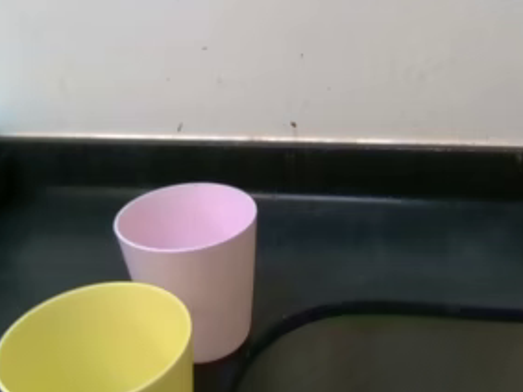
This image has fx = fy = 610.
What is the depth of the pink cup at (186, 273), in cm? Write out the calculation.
Actual size ≈ 6.9 cm
Edge pixels: (128, 273), (254, 273)
Size in the image = 254 - 128 = 126 px
Depth = focal length * actual size / size in the image = 610 * 6.9 / 126 = 33.4 cm
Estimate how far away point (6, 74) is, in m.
0.547
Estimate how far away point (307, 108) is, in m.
0.516
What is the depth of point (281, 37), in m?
0.493
